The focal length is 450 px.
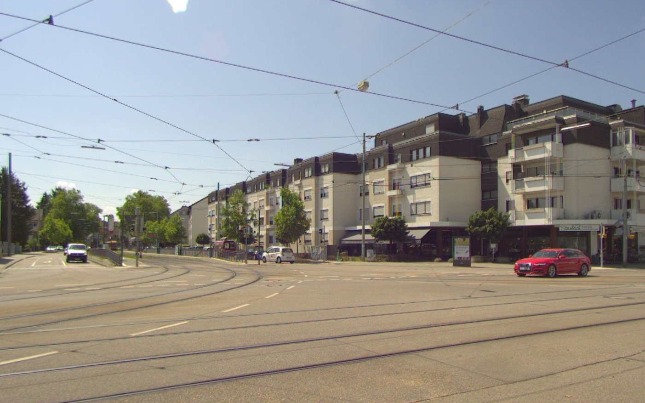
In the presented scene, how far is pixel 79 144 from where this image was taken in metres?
32.4

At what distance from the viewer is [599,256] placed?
40.6 metres

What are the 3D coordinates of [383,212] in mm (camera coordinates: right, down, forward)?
(6837, 1229, 51322)

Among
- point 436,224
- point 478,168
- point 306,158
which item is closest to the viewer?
point 436,224

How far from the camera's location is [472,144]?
48.7 metres

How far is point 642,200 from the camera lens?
4631cm

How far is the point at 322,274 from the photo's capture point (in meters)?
22.4

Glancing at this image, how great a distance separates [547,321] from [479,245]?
4104 cm

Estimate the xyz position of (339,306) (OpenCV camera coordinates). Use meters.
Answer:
(0.39, 2.46, 10.89)

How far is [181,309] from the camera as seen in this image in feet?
33.8

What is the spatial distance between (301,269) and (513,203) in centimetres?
2744

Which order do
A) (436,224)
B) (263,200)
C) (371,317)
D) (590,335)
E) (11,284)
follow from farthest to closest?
(263,200)
(436,224)
(11,284)
(371,317)
(590,335)

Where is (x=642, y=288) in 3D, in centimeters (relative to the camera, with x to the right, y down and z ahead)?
(1087, 287, 1569)

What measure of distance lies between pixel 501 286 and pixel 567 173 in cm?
2871

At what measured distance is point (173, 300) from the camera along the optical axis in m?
11.9

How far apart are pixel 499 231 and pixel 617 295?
91.9 ft

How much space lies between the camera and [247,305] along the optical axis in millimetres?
10946

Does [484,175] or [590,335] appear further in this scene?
[484,175]

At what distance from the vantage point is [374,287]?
1521 cm

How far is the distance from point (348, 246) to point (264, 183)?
20976mm

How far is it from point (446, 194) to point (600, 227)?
13.6 metres

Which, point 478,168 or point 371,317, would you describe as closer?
point 371,317

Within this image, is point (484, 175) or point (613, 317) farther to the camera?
point (484, 175)
